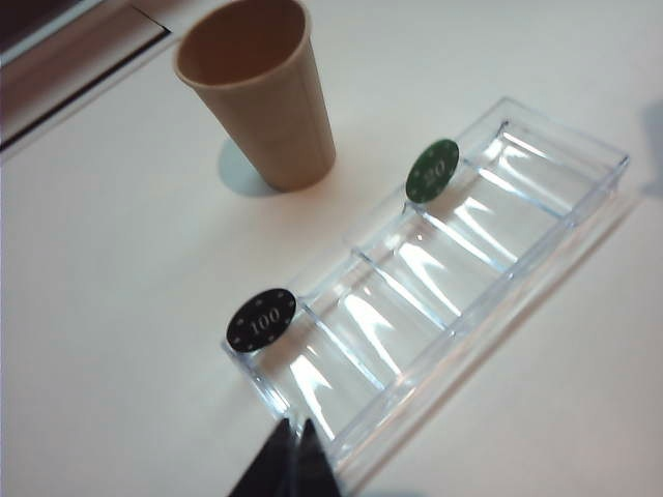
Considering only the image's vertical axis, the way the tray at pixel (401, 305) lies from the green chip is down.
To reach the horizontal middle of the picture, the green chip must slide left.
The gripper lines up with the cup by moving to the left.
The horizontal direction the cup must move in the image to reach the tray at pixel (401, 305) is right.
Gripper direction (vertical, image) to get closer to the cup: up.
